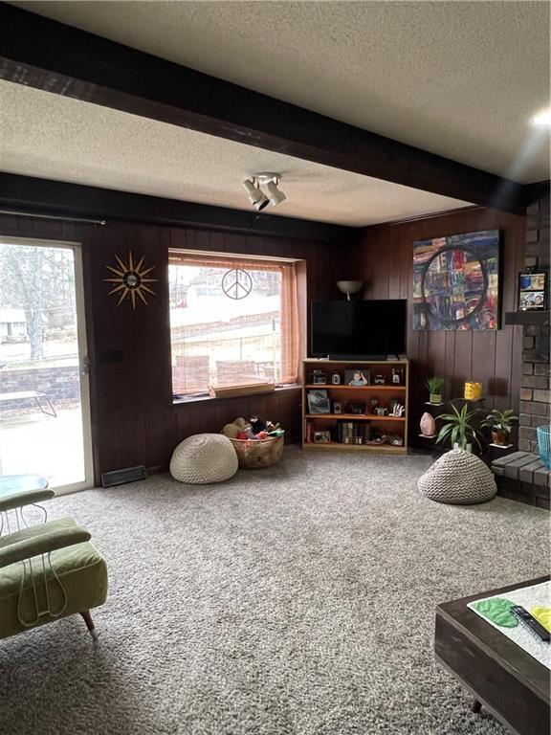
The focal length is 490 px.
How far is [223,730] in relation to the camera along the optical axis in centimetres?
170

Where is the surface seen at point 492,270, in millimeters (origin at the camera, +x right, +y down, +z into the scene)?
(1898, -851, 4250)

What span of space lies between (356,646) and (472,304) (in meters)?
3.27

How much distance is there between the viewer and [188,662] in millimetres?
2020

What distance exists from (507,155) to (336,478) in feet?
9.01

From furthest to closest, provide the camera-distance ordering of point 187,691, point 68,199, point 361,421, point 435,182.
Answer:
point 361,421
point 68,199
point 435,182
point 187,691

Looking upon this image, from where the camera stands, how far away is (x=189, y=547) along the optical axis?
117 inches

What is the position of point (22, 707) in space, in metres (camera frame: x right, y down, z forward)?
(-0.94, 1.26, 1.80)

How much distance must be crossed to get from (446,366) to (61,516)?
11.8 feet

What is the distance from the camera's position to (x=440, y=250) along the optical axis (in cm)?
466

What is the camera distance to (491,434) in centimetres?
434

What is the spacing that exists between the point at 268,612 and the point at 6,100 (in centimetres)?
263

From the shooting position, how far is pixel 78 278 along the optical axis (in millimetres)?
3922

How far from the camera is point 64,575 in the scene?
204cm

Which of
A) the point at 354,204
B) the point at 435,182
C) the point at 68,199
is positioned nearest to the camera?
the point at 435,182

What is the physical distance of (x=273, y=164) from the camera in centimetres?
313

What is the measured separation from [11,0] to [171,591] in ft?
8.27

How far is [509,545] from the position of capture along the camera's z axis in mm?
2953

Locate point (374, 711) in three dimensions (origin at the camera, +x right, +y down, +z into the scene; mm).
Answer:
(360, 1249, 1763)

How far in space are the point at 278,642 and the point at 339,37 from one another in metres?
2.39

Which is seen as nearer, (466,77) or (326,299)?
(466,77)

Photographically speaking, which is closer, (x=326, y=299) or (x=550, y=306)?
(x=550, y=306)

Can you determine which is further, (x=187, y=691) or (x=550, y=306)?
(x=550, y=306)
